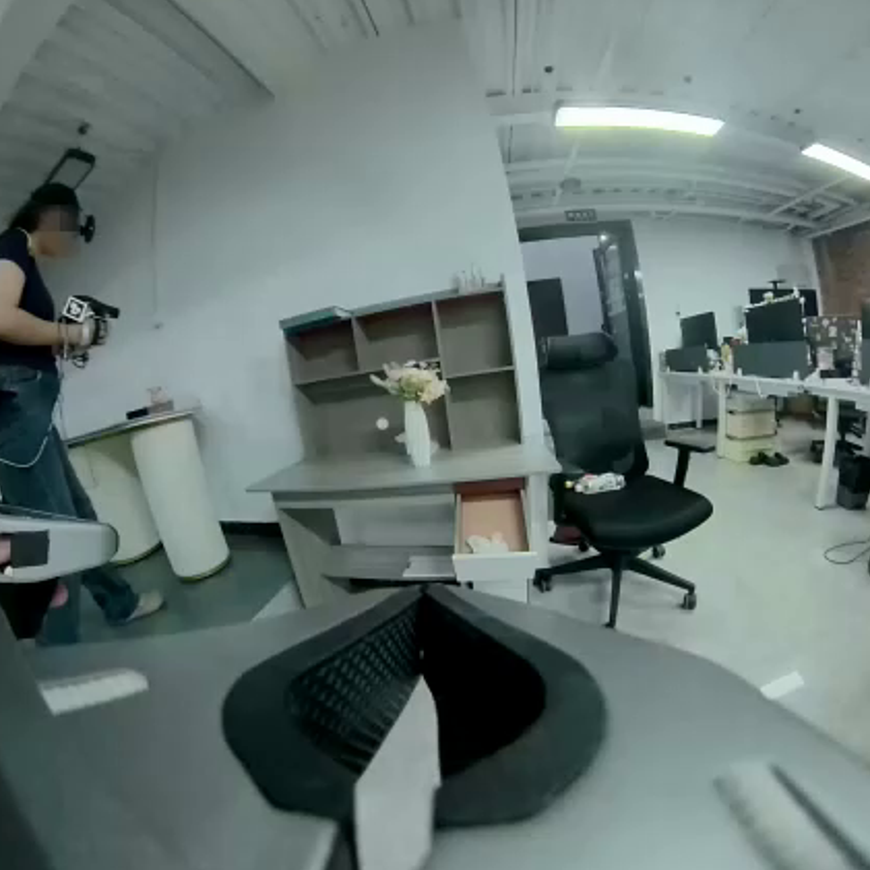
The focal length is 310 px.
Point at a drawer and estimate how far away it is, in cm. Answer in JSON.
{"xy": [484, 511], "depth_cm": 88.9}
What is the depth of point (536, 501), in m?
1.244
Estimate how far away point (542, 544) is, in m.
1.285
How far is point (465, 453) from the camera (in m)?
1.071
